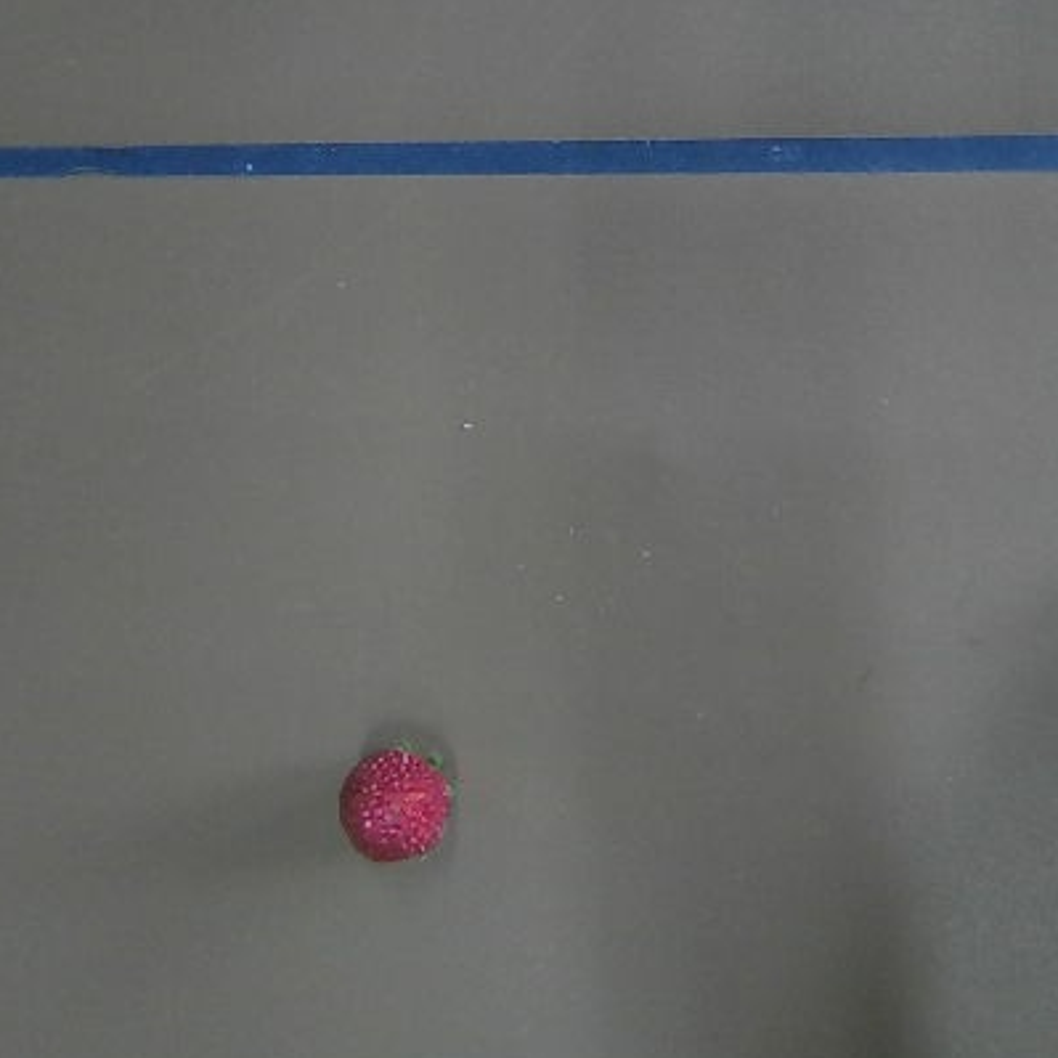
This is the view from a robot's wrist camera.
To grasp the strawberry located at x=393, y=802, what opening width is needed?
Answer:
31 millimeters or so.
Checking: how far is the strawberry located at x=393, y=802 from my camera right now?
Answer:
About 353 millimeters from the camera.
